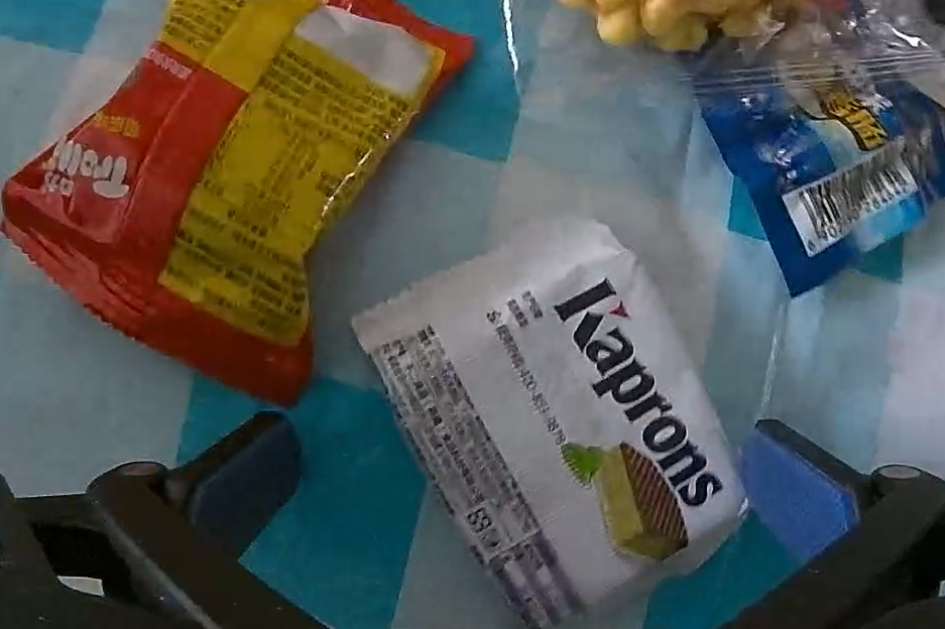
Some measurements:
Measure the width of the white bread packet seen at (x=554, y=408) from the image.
6.0 centimetres

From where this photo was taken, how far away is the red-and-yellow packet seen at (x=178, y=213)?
13.4 centimetres

